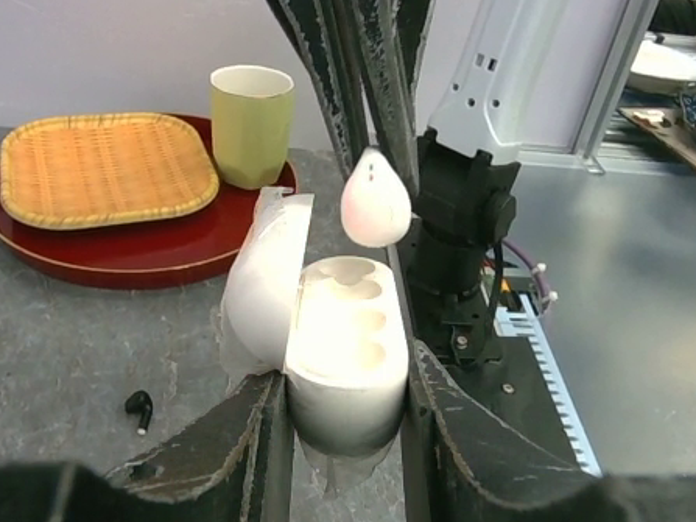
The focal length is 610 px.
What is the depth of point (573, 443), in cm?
44.7
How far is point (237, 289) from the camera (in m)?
0.117
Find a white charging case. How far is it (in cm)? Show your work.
Position in the image: (346, 345)
Endpoints: (287, 351), (407, 361)
Span in pixels = sqrt((407 - 287)^2 + (361 - 351)^2) = 120 px
Physical span: about 2.3 cm
Depth = focal length * physical span / span in pixels = 610 * 2.3 / 120 = 11.7 cm
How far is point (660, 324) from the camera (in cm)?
56.7
